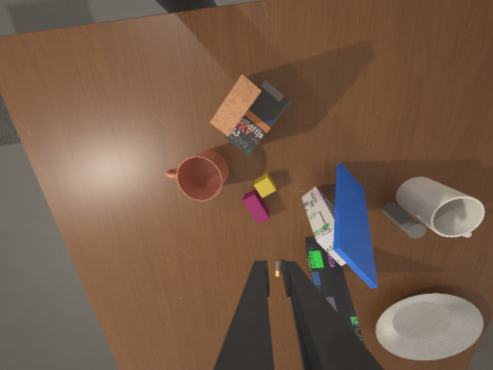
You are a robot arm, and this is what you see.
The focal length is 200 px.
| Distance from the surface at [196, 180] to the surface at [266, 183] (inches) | 5.8 inches |
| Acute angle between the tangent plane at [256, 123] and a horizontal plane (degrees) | 0° |
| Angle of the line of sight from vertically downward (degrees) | 21° |
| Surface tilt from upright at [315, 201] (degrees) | 0° |
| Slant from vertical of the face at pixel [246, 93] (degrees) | 79° |
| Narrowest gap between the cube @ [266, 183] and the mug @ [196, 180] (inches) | 2.2 inches |
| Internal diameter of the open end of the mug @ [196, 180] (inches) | 3.1 inches |
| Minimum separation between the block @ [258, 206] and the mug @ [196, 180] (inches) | 1.9 inches |
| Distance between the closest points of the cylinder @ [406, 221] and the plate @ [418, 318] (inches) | 7.7 inches |
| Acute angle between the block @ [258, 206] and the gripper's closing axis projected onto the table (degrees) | 60° |
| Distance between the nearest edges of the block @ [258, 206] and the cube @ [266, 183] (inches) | 0.3 inches |
